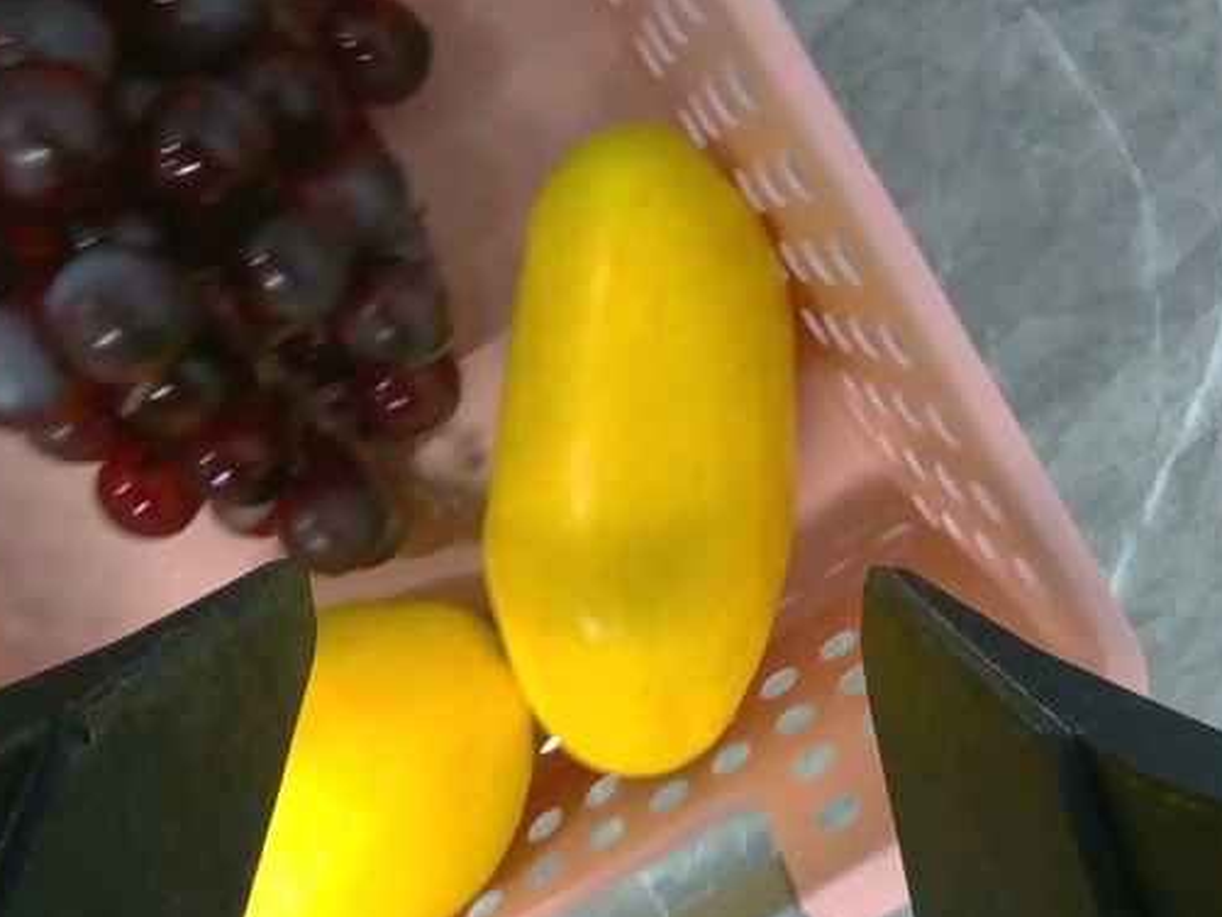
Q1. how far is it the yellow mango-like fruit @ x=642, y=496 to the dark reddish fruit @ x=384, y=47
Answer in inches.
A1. 3.8 in

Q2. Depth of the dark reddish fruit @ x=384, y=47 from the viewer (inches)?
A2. 7.7 in

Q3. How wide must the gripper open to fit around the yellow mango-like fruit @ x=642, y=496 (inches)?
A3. 2.0 in

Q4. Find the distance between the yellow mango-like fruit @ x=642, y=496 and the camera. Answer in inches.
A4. 6.8 in

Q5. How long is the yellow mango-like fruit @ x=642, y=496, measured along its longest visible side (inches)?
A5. 4.4 in

